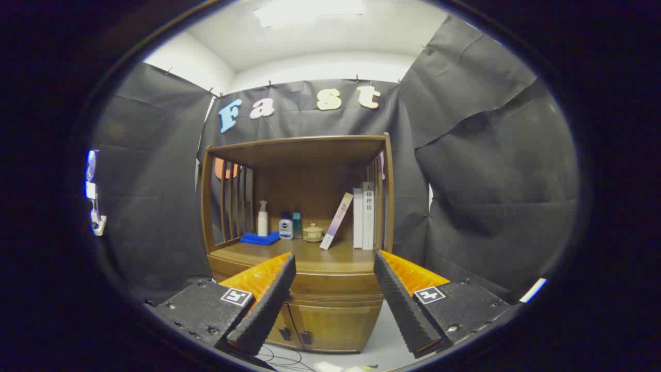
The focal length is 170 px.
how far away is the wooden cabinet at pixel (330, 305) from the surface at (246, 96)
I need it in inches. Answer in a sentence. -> From the surface at (246, 96) to the wooden cabinet at pixel (330, 305) it is 66.9 inches.
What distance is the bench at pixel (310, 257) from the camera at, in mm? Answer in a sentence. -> The distance from the camera to the bench at pixel (310, 257) is 471 millimetres.
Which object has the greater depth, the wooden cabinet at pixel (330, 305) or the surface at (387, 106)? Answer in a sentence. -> Of the wooden cabinet at pixel (330, 305) and the surface at (387, 106), the more distant from the viewpoint is the surface at (387, 106).
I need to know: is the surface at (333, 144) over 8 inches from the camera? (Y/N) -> Y.
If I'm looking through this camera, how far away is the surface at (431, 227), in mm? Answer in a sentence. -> Looking through the camera, the surface at (431, 227) is about 854 millimetres away.
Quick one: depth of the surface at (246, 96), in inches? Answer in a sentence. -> Measured from the camera, the surface at (246, 96) is 43.3 inches away.
